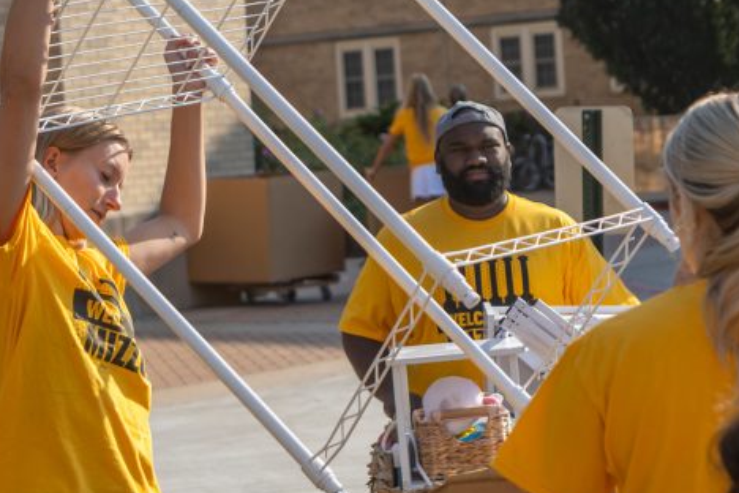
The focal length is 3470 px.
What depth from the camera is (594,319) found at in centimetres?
749

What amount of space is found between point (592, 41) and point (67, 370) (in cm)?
5219

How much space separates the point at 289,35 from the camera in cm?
7045

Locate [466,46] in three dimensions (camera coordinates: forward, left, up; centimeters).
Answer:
(828, -23, 48)

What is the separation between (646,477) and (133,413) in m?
2.34

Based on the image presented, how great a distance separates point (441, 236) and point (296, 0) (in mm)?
60552

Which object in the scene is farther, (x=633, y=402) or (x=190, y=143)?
(x=190, y=143)

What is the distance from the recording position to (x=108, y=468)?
6.82 m

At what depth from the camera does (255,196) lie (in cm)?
3128

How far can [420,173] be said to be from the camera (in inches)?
1237

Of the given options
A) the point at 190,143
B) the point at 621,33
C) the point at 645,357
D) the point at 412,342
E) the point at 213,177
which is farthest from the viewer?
the point at 621,33

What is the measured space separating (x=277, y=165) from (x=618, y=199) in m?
32.6

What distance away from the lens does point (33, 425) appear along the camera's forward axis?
22.2 ft

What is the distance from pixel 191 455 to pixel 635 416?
1414 cm

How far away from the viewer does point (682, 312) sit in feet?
15.6

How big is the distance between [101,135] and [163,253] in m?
0.71

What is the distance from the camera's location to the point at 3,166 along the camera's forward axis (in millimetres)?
6531

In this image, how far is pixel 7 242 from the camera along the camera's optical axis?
6.73 meters

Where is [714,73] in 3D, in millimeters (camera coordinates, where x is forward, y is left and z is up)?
(57261, -5709, 2861)

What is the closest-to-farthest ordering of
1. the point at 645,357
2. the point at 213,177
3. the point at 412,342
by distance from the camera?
1. the point at 645,357
2. the point at 412,342
3. the point at 213,177

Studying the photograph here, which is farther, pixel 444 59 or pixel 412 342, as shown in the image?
pixel 444 59

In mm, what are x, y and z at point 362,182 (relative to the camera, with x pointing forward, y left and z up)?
(7352, 15, 136)

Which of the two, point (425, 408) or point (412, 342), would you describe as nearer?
point (425, 408)
